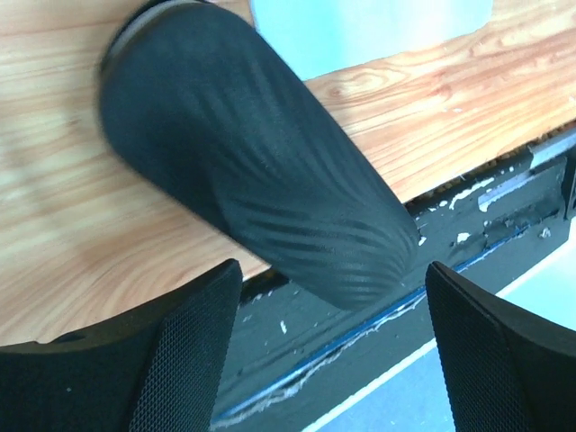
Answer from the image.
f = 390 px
Does the spot at 384,128 appear closer to the camera than the spot at 82,283 in this picture? Answer in JSON.
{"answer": false}
Compute the norm of the vector from the spot at 49,172 to the spot at 37,175. Use centimeters. Answer in JSON.
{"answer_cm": 0.3}
Which sits closer to the camera, the spot at 37,175 or the spot at 378,279, in this frame? Answer in JSON.
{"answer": "spot at 37,175"}
What is the depth value of the spot at 250,131, in centimeters? Answer in JSON.
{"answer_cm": 12.9}
the spot at 40,166 further than 34 centimetres from cam
Answer in JSON.
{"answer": false}
Depth estimate for the spot at 49,172, please. Use centimeters. Answer in JSON.
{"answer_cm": 13.9}
Say how far the spot at 40,166 is from the spot at 82,283. Use centimeters. Answer in JSON.
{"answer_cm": 4.7}
